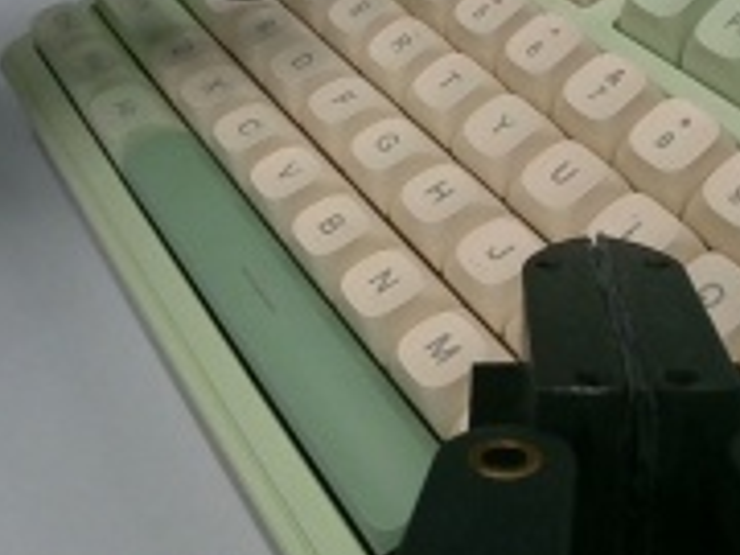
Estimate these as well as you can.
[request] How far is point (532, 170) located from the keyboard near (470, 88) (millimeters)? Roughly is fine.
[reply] Best guess: 27 mm.
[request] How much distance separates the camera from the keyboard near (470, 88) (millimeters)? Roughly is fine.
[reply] Its depth is about 181 mm.
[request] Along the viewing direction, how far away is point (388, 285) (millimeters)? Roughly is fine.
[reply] It's 160 mm away.
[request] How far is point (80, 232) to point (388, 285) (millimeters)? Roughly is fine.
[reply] roughly 109 mm
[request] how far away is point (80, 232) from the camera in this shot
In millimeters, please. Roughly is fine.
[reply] 238 mm or so.
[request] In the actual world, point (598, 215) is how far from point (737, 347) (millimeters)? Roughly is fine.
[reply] 35 mm
